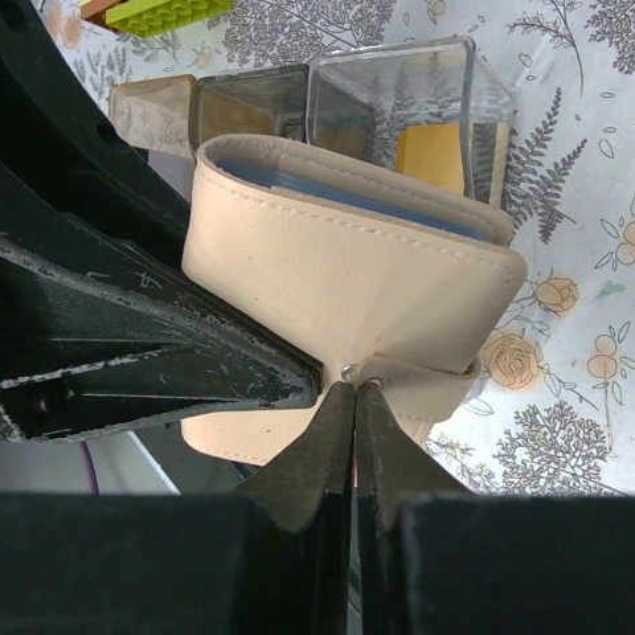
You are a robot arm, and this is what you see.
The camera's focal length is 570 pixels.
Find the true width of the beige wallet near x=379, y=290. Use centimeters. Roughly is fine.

5 centimeters

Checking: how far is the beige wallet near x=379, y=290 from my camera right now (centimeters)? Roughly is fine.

13 centimeters

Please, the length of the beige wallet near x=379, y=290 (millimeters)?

74 millimeters

